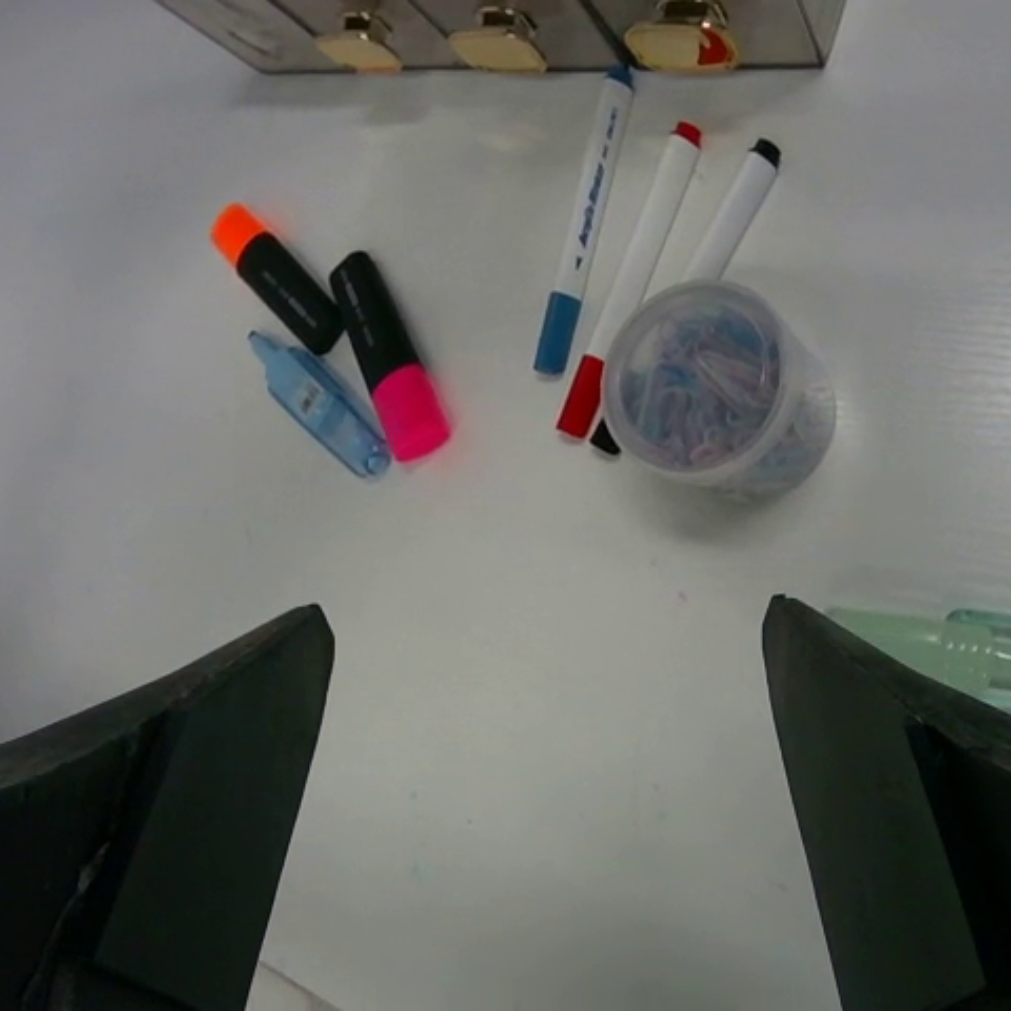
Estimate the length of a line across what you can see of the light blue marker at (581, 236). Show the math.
Physical span ≈ 12.3 cm
Edge pixels: (548, 373), (622, 68)
Apparent span = sqrt((622 - 548)^2 + (373 - 68)^2) = 314 px
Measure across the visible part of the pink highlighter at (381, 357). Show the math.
Physical span ≈ 2.4 cm
Edge pixels: (360, 366), (411, 345)
Apparent span = sqrt((411 - 360)^2 + (366 - 345)^2) = 55 px
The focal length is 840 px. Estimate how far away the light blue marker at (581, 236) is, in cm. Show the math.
Depth = focal length * physical span / apparent span = 840 * 12.3 / 314 = 32.9 cm
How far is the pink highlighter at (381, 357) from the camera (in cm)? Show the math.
Depth = focal length * physical span / apparent span = 840 * 2.4 / 55 = 36.7 cm
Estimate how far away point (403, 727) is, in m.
0.338
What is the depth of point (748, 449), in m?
0.230
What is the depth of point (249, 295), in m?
0.421
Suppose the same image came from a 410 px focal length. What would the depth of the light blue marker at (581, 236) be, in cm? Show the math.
Depth = focal length * physical span / apparent span = 410 * 12.3 / 314 = 16.1 cm
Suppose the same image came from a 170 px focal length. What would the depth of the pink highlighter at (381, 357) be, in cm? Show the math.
Depth = focal length * physical span / apparent span = 170 * 2.4 / 55 = 7.4 cm
